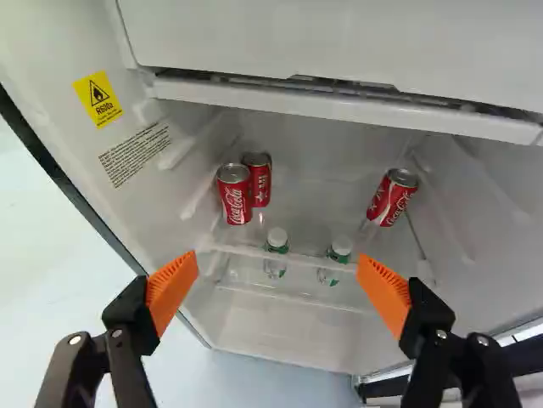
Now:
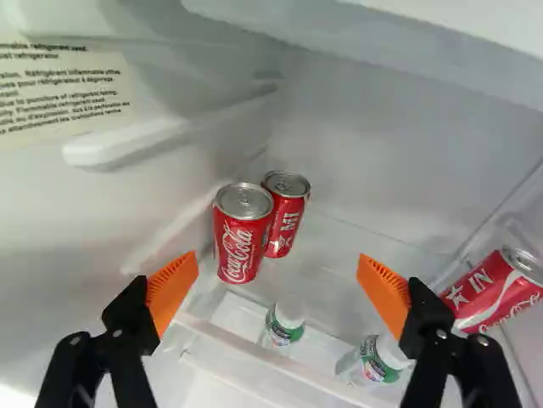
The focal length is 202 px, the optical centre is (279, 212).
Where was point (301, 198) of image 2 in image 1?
[266, 165]
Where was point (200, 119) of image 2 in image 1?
[199, 133]
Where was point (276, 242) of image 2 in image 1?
[258, 196]
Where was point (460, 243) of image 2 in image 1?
hidden
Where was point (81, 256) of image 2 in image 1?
[168, 208]
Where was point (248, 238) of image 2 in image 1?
[239, 193]
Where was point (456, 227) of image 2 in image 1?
[382, 164]
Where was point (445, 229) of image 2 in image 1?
[375, 167]
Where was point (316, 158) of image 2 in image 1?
[278, 134]
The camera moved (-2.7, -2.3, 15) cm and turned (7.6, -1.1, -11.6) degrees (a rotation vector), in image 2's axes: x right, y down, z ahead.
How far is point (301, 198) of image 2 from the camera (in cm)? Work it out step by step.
Match in image 1: (266, 165)
Lens distortion: small
Corrected for the turn = (266, 165) rotated by (-7.6, 1.1, 11.6) degrees = (277, 191)
Disparity in x = 277 - 301 = -24 px
Pixels from centre = 277 - 279 = -2 px
Depth = (focal length * move right - pixels from centre * move ahead) / disparity = (202 * (-2.7) - (-2) * 15) / (-24) = (-545.4 - (-30)) / (-24) = -515.4 / (-24) = 21.5 cm
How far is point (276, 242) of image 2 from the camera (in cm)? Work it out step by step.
Match in image 1: (258, 196)
Lens distortion: small
Corrected for the turn = (258, 196) rotated by (-7.6, 1.1, 11.6) degrees = (263, 219)
Disparity in y = 219 - 242 = -23 px
Pixels from centre = 219 - 212 = 7 px
Depth = (focal length * move down - pixels from centre * move ahead) / disparity = (202 * (-2.3) - 7 * 15) / (-23) = (-464.6 - 105) / (-23) = -569.6 / (-23) = 24.8 cm
